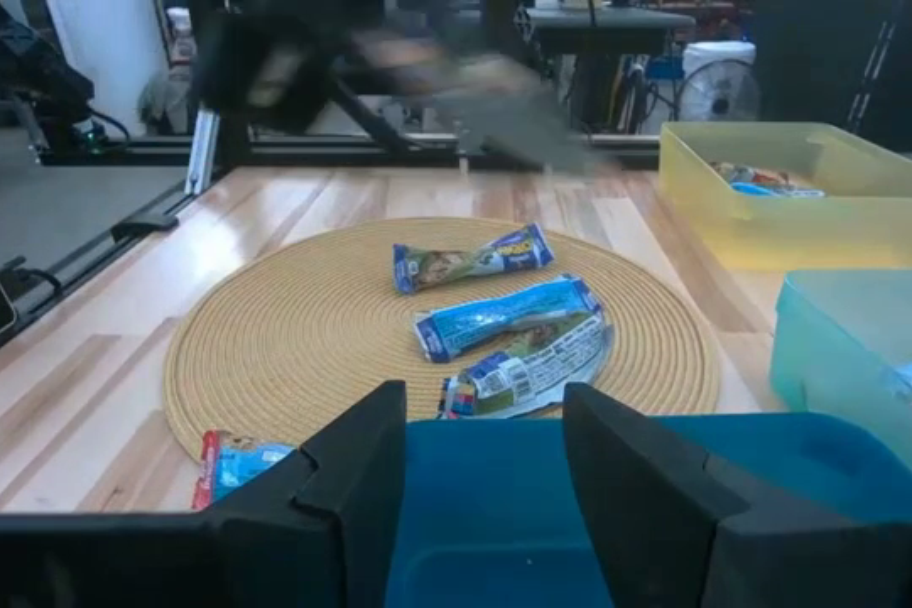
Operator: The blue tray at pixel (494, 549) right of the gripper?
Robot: Yes.
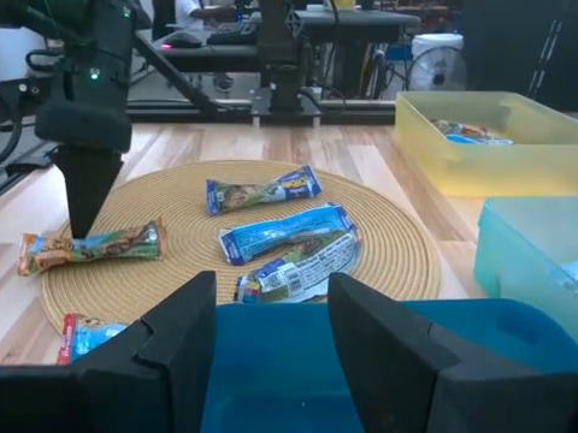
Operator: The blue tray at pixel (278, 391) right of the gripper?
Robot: Yes.
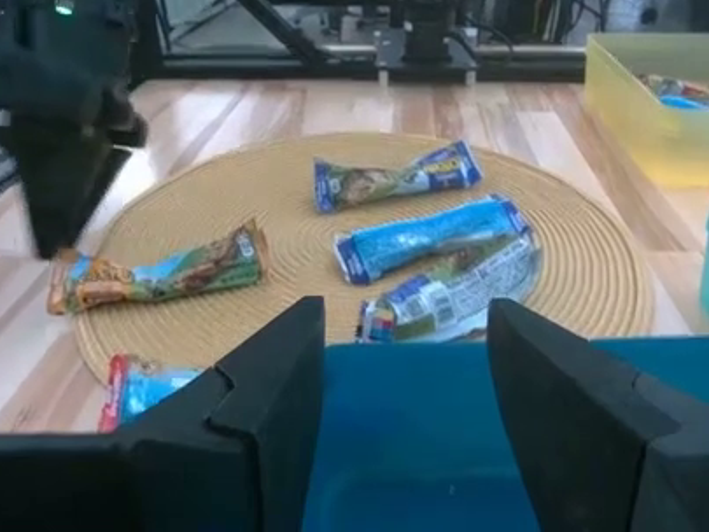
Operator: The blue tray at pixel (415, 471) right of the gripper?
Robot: Yes.
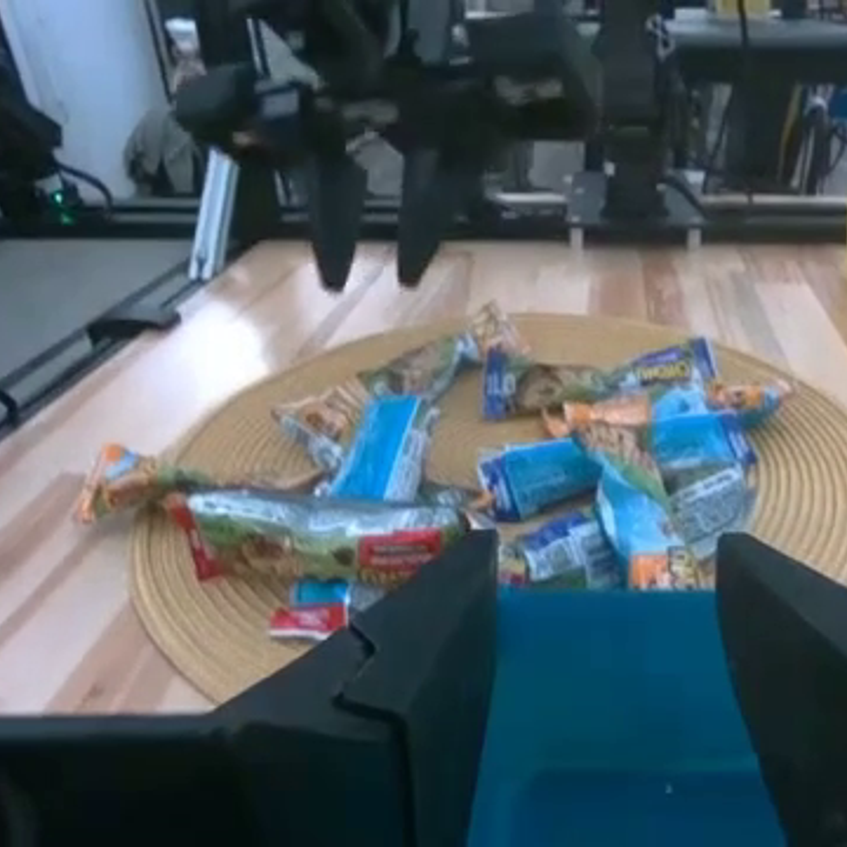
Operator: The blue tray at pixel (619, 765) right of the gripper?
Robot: Yes.
